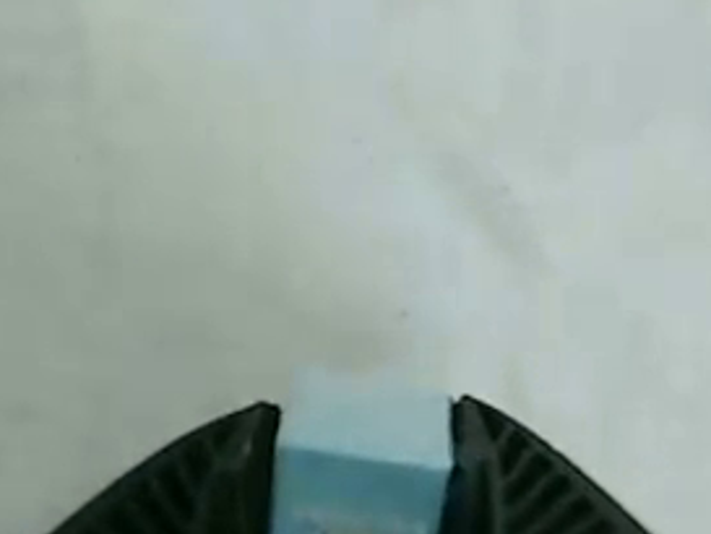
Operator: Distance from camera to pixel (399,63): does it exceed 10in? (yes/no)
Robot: no
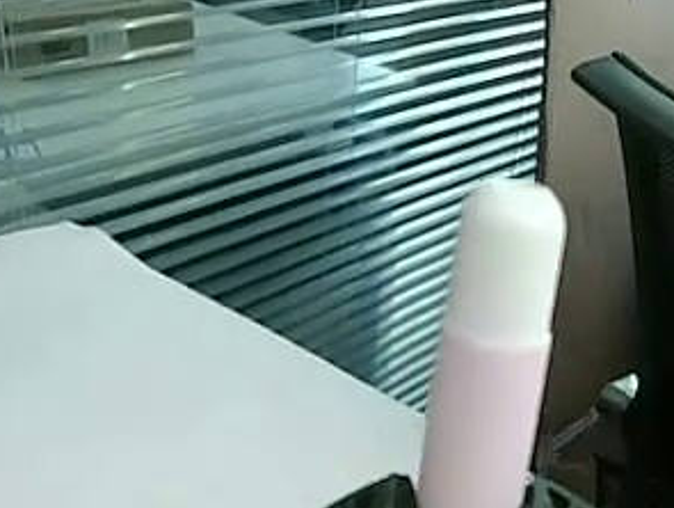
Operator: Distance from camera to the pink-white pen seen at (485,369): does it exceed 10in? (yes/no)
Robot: no
